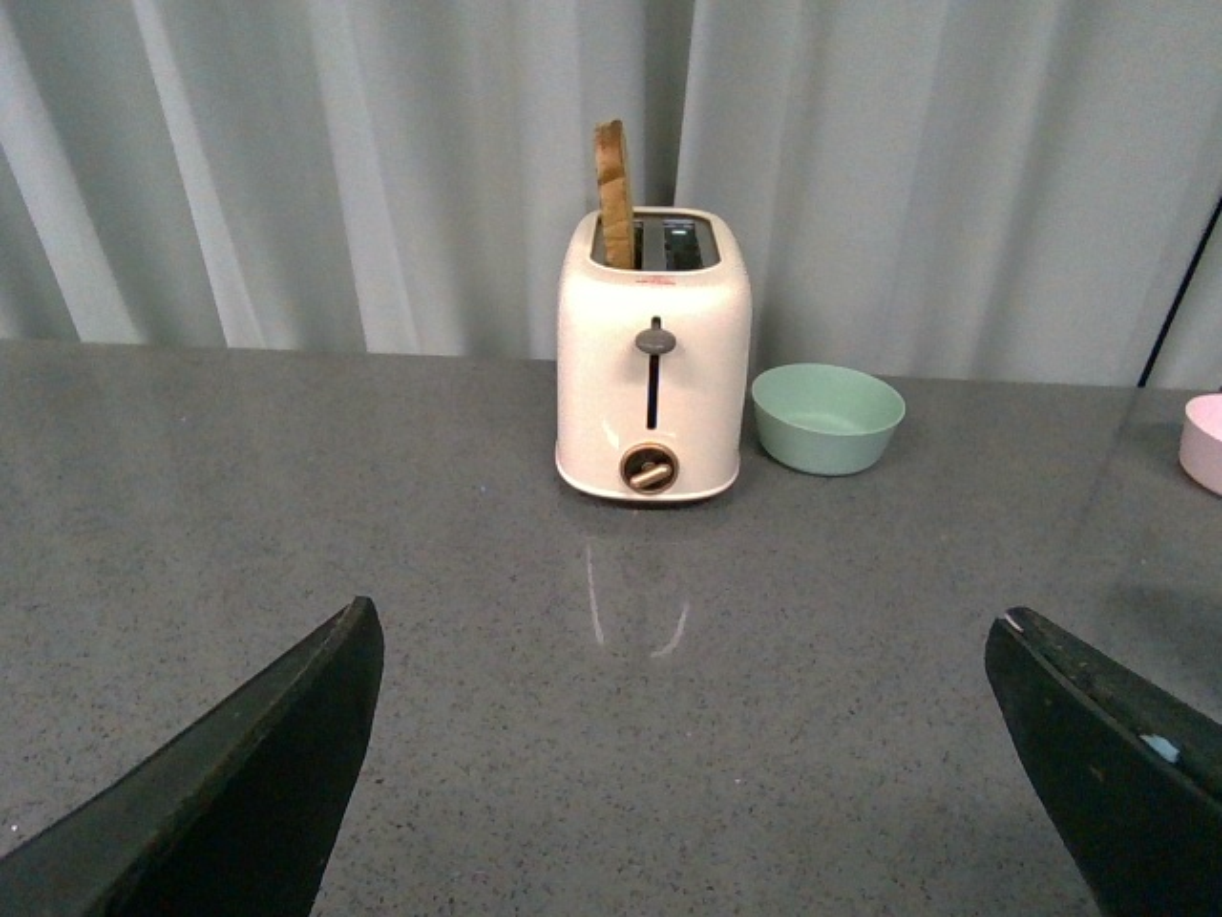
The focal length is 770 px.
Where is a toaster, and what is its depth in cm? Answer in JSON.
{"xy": [655, 335], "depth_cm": 45.1}
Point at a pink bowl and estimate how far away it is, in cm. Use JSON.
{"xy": [1203, 415], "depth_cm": 62.0}
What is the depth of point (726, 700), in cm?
40.2
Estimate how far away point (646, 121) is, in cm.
64.3
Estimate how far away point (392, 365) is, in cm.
76.0
